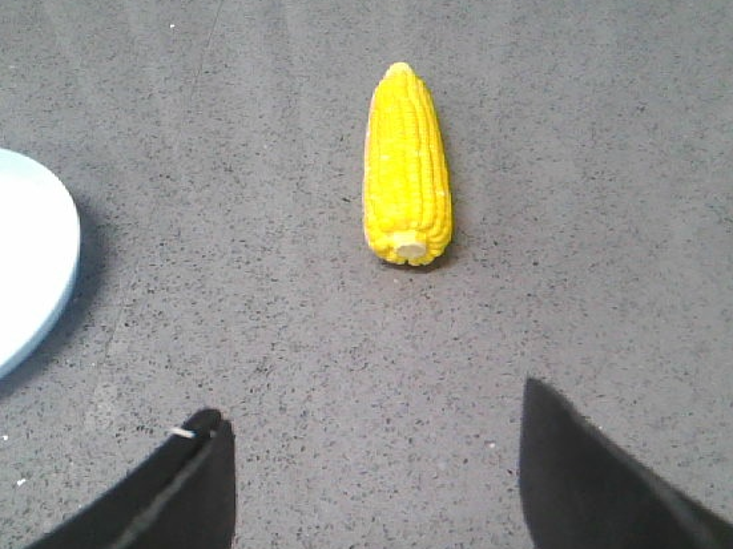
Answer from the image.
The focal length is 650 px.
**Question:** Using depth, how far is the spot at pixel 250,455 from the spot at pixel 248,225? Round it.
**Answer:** 0.15 metres

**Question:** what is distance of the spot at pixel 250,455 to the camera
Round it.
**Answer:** 0.31 metres

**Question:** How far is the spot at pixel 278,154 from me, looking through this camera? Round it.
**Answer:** 0.45 metres

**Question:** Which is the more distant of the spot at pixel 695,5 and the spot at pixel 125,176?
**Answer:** The spot at pixel 695,5

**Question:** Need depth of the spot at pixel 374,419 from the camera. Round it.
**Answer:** 0.32 metres

